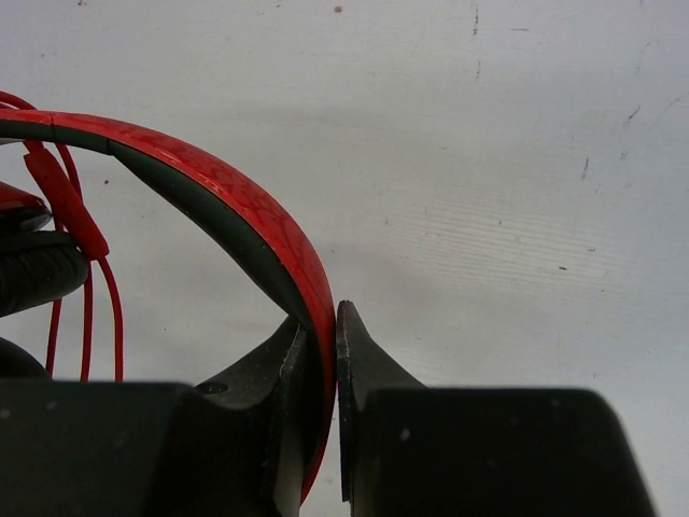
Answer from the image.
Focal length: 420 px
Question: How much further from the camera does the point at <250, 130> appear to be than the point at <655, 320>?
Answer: about 96 mm

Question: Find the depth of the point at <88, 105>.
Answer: about 421 mm

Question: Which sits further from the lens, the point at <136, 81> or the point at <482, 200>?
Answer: the point at <136, 81>

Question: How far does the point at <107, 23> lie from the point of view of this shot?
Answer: about 417 mm

